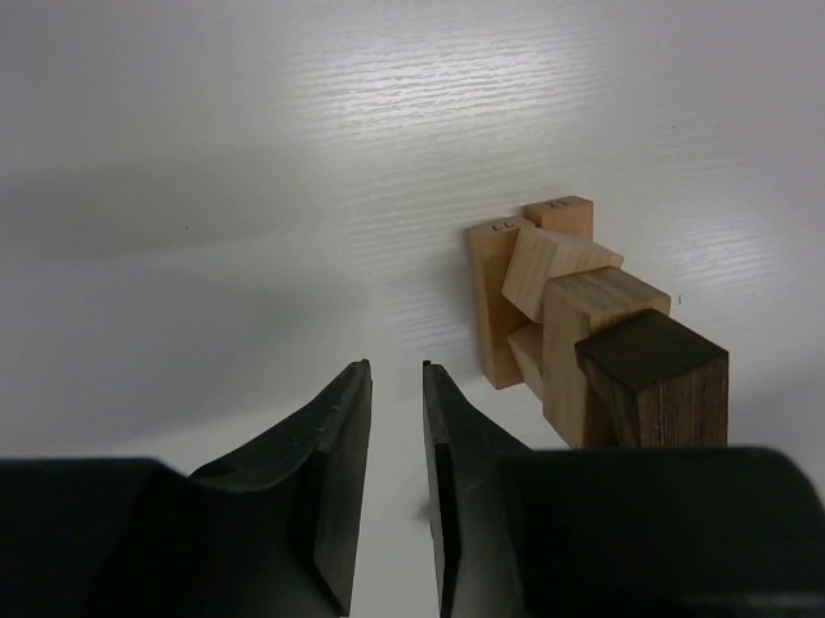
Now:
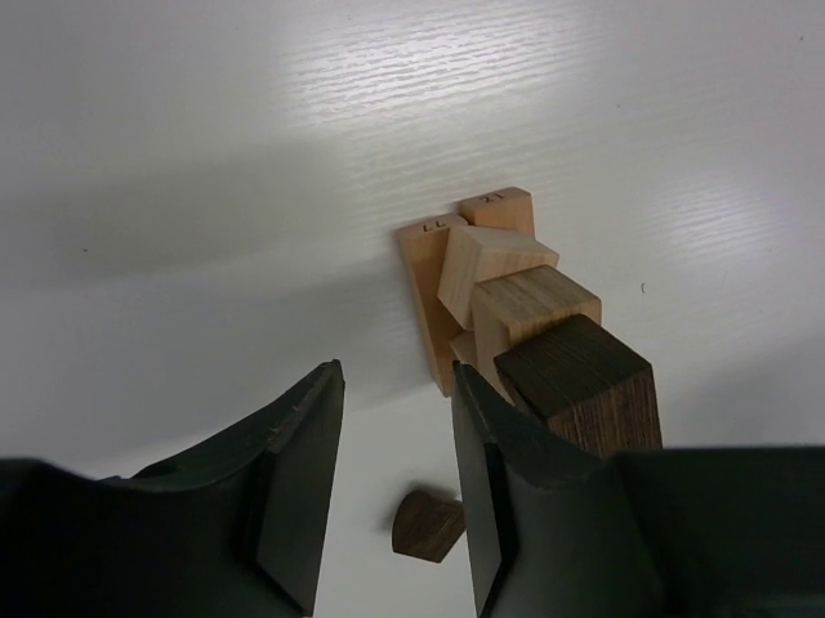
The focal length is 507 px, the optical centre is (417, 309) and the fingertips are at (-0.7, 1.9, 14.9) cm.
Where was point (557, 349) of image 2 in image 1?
[636, 337]
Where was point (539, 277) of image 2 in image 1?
[608, 276]
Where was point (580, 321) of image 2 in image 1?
[653, 314]
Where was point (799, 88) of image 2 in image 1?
out of view
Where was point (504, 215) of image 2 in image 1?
[568, 220]
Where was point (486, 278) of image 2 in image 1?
[559, 275]
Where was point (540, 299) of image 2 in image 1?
[614, 294]
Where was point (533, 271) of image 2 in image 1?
[600, 270]
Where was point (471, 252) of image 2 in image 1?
[545, 251]
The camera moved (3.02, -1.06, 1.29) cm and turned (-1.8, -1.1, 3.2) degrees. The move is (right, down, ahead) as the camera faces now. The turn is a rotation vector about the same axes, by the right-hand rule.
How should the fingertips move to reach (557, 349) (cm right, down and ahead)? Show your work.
In image 1: (636, 337)
Lens distortion: small
Without the rotation = (636, 337) rotated by (1.8, 1.1, -3.2) degrees = (648, 309)
Parallax in x = 648 − 557 = 91 px
Pixels from centre = 648 − 417 = 231 px
Depth = (focal length × move right − pixels from centre × move ahead) ÷ parallax = (507 × 3.02 − 231 × 1.29) ÷ 91 = (1531.14 − 297.99) ÷ 91 = 1233.15 ÷ 91 = 13.6 cm
Right of the camera = (x − centre x) × depth ÷ focal length = (557 − 417) × 13.6 ÷ 507 = 3.8 cm
Down from the camera = (y − centre y) × depth ÷ focal length = (349 − 309) × 13.6 ÷ 507 = 1.1 cm
Offset = (right, down, depth) − fingertips = (3.8, 1.1, 13.6) − (-0.7, 1.9, 14.9) = (4.5, -0.8, -1.3) cm
Would the fingertips close on that exact spot? maybe
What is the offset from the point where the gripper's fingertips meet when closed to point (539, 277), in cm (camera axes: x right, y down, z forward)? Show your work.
In image 1: (608, 276)
Lens distortion: small
Without the rotation = (608, 276) rotated by (1.8, 1.1, -3.2) degrees = (617, 249)
Parallax in x = 617 − 539 = 78 px
Pixels from centre = 617 − 417 = 200 px
Depth = (focal length × move right − pixels from centre × move ahead) ÷ parallax = (507 × 3.02 − 200 × 1.29) ÷ 78 = (1531.14 − 258) ÷ 78 = 1273.14 ÷ 78 = 16.3 cm
Right of the camera = (x − centre x) × depth ÷ focal length = (539 − 417) × 16.3 ÷ 507 = 3.9 cm
Down from the camera = (y − centre y) × depth ÷ focal length = (277 − 309) × 16.3 ÷ 507 = -1.0 cm
Offset = (right, down, depth) − fingertips = (3.9, -1.0, 16.3) − (-0.7, 1.9, 14.9) = (4.6, -2.9, 1.4) cm
Would the fingertips close on that exact spot? no
